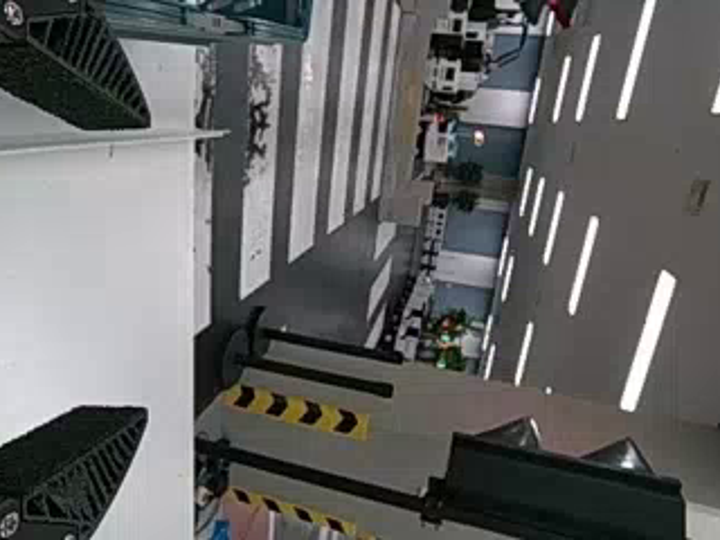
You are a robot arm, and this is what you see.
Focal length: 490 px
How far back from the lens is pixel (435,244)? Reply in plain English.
Along the camera's viewing axis, pixel (435,244) is 49.5 ft out.
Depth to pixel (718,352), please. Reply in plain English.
The estimated depth of pixel (718,352) from the camera is 9.9 ft.
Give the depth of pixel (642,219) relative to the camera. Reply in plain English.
The camera is separated from pixel (642,219) by 15.0 ft.
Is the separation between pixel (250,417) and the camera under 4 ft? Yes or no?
No
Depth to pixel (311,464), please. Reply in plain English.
Pixel (311,464) lies at roughly 8.6 ft from the camera.
